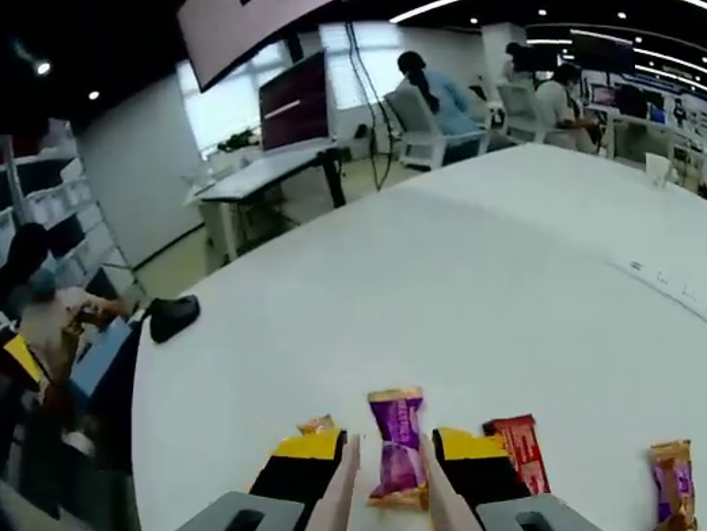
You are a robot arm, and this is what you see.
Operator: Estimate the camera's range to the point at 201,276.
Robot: 250.8 centimeters
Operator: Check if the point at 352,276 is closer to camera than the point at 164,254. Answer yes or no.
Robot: yes
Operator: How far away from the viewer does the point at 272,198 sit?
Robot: 261.3 centimeters
